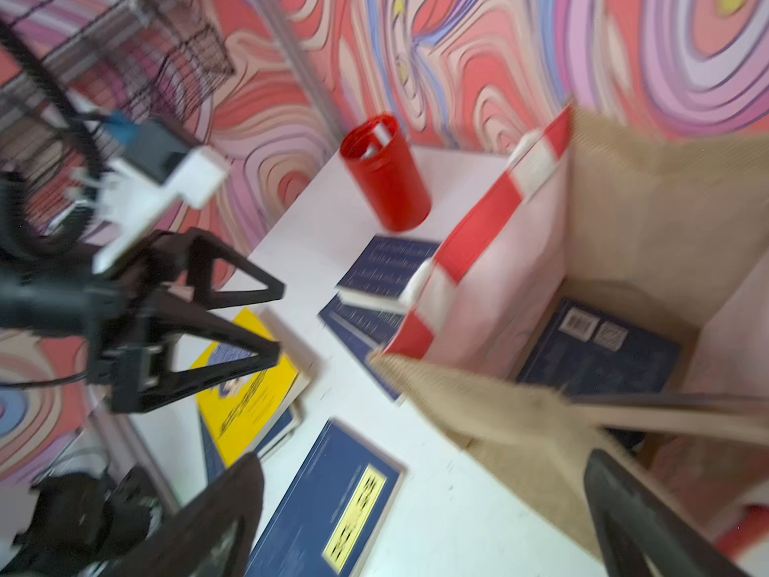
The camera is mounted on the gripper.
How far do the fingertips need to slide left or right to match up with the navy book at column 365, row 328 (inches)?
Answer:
3.8 inches left
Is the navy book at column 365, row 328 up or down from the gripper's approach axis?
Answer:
down
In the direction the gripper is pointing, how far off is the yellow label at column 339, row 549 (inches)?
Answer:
~5.6 inches
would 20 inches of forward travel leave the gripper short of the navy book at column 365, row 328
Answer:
no
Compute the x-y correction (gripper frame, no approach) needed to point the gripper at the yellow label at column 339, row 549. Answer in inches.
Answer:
3.9 inches left, 12.9 inches down
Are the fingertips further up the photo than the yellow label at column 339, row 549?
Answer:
yes
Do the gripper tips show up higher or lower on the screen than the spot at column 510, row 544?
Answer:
higher
